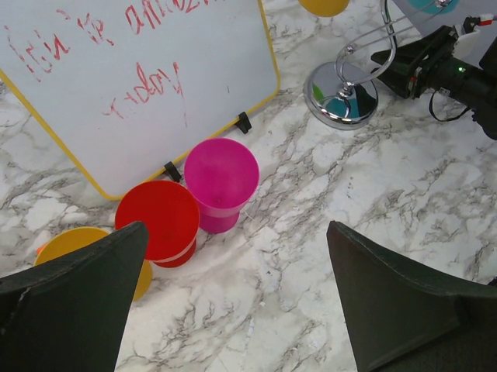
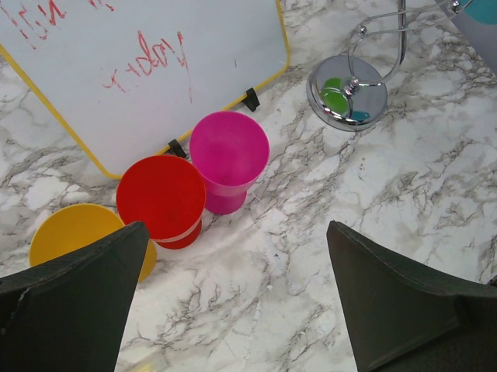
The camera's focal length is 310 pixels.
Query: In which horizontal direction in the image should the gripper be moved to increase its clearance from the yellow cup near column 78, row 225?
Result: Right.
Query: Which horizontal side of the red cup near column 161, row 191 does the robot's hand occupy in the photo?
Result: Right.
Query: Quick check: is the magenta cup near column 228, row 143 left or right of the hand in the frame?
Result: Left.
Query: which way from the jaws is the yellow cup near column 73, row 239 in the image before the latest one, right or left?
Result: Left.
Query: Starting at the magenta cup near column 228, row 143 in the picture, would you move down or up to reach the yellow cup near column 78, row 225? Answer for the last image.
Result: Down.
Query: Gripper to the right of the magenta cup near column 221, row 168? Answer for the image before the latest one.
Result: Yep.
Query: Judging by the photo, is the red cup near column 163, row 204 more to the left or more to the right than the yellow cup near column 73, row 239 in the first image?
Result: Right.
